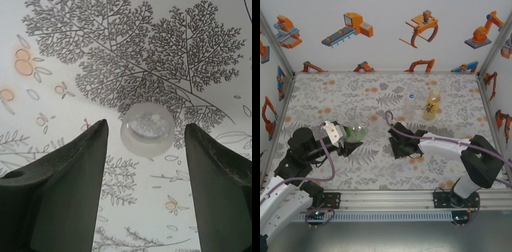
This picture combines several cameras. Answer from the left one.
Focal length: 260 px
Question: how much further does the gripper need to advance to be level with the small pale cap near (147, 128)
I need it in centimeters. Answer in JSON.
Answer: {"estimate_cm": 0.9}

